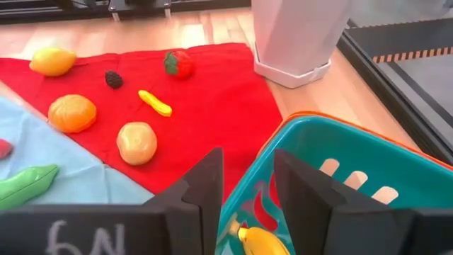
Question: After a vertical cut through the gripper's center, which piece, left or right, should I keep to hold on to the yellow banana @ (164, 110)?
Answer: left

Question: Would the test x > width / 2 evaluate to true for the slotted teal plastic basket @ (318, 137)?
Answer: yes

Question: If the yellow banana slid a bit leftward in the camera's view, would the room between it and the gripper become smaller or larger?
Answer: larger

